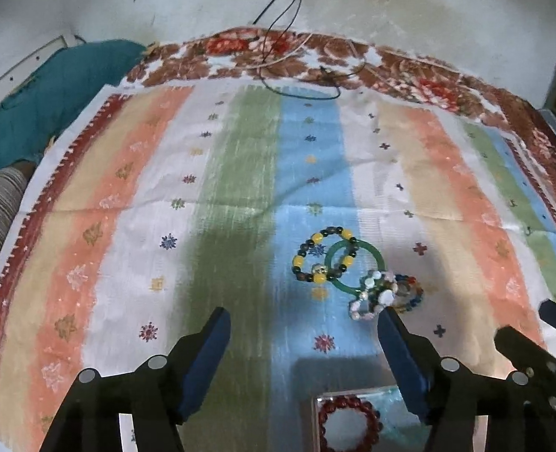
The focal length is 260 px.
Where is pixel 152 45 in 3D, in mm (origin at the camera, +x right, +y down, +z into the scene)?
(-460, -646, 697)

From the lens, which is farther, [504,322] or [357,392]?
[504,322]

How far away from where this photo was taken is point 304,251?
1.035ft

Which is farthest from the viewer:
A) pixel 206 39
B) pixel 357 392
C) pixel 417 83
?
pixel 206 39

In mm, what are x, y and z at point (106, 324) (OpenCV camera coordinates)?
(-199, 106, 239)

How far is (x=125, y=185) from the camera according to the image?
371mm

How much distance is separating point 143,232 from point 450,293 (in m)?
0.412

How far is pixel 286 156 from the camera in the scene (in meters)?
0.420

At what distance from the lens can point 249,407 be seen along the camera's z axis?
202mm

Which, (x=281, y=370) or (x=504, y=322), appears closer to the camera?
(x=281, y=370)

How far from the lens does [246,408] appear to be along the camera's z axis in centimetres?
20.0

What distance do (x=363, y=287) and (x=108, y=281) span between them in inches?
12.29

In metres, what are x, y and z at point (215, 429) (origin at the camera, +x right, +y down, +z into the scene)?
(-0.063, 0.184, 0.184)

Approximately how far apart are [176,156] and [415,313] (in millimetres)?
427

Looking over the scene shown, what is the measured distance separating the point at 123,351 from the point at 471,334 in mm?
410

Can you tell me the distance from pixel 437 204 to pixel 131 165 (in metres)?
0.521

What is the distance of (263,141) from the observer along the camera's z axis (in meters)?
0.445

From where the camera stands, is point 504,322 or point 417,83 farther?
point 417,83

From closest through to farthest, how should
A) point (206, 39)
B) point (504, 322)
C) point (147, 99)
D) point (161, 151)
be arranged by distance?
point (504, 322) → point (161, 151) → point (147, 99) → point (206, 39)

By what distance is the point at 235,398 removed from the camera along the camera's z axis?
206mm

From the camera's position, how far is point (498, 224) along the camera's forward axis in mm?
364

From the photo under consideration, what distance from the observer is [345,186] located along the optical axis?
0.382 m

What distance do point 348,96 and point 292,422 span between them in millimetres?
654
